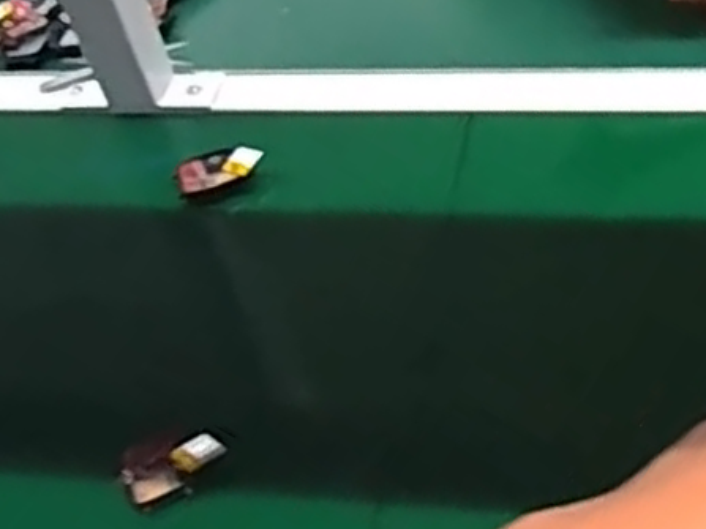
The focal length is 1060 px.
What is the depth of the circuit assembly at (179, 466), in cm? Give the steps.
Edges: (122, 488), (225, 444)
True size ≈ 5.9 cm
Apparent size = √((225 − 122)² + (488 − 444)²) = 112 px
Depth = focal length × true size ÷ apparent size = 1060 × 5.9 ÷ 112 = 55.8 cm
